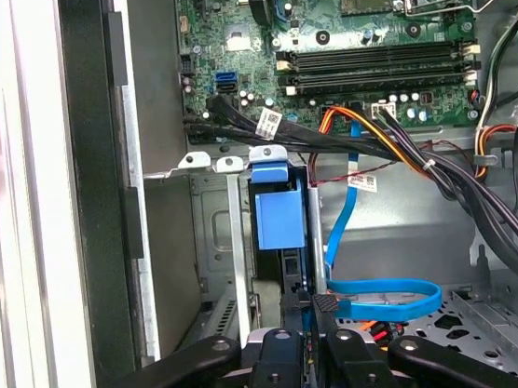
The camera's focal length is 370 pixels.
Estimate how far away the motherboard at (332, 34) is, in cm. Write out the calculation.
Actual size ≈ 24.4 cm
Endpoints: (179, 34), (473, 34)
Apparent size = 473 - 179 = 294 px
Distance = focal length * actual size / apparent size = 370 * 24.4 / 294 = 30.7 cm
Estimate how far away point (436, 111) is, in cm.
30.5
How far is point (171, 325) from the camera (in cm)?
23.4
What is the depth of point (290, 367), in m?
0.090
